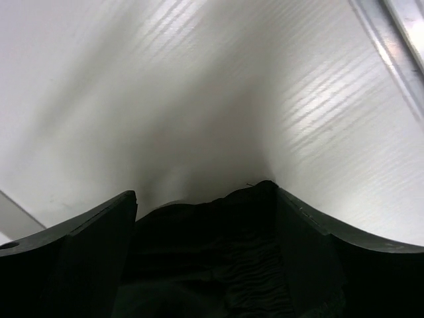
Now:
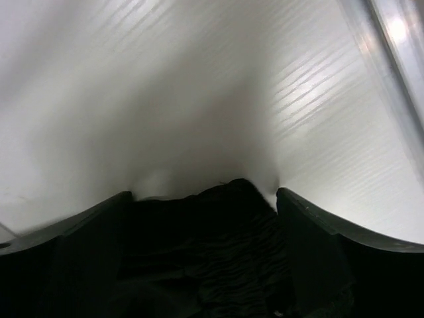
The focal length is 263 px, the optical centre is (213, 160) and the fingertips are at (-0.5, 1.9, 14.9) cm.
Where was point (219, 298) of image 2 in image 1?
[246, 303]
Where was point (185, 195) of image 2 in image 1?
[212, 199]
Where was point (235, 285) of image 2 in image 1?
[261, 290]
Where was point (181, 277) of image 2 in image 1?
[209, 279]
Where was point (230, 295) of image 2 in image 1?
[258, 300]
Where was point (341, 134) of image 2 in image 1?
[364, 140]
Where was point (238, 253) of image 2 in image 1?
[263, 257]
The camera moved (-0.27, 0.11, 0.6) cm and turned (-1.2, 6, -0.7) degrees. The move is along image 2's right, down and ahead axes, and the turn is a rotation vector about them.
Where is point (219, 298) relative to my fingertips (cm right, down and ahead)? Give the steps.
Same point in image 1: (246, 303)
Lens distortion: small
Without the rotation = (246, 303) rotated by (1.2, -6, 0.7) degrees = (216, 295)
Parallax in x = 216 - 219 = -3 px, too small to triangulate
Estimated depth ≈ 17.1 cm
Right of the camera = (x - centre x) × depth / focal length = (219 - 213) × 17.1 / 263 = 0.4 cm
Down from the camera = (y - centre y) × depth / focal length = (298 - 160) × 17.1 / 263 = 9.0 cm
From the fingertips = (right, down, depth) - fingertips = (0.4, 9.0, 17.1) - (-0.5, 1.9, 14.9) = (0.9, 7.1, 2.2) cm
Would closing now pinch that exact spot? no
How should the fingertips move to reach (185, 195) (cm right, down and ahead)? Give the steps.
Same point in image 1: (212, 199)
Lens distortion: small
Without the rotation = (212, 199) rotated by (1.2, -6, 0.7) degrees = (184, 193)
Parallax in y = 193 - 195 = -2 px, too small to triangulate
Estimated depth ≈ 15.4 cm
Right of the camera = (x - centre x) × depth / focal length = (185 - 213) × 15.4 / 263 = -1.6 cm
Down from the camera = (y - centre y) × depth / focal length = (195 - 160) × 15.4 / 263 = 2.0 cm
From the fingertips = (right, down, depth) - fingertips = (-1.6, 2.0, 15.4) - (-0.5, 1.9, 14.9) = (-1.1, 0.1, 0.5) cm
Would closing now pinch that exact spot? yes
